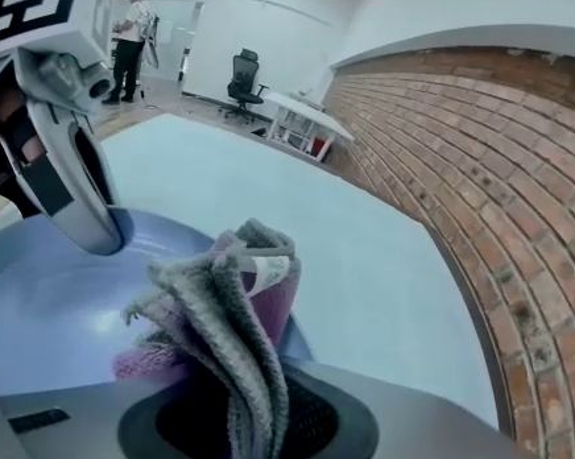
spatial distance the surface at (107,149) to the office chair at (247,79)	3.345m
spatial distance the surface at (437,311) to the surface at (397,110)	1.142m
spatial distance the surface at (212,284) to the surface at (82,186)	0.088m
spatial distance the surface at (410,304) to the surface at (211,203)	0.273m
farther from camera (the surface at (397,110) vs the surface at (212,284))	The surface at (397,110)
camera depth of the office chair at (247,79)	2.702m
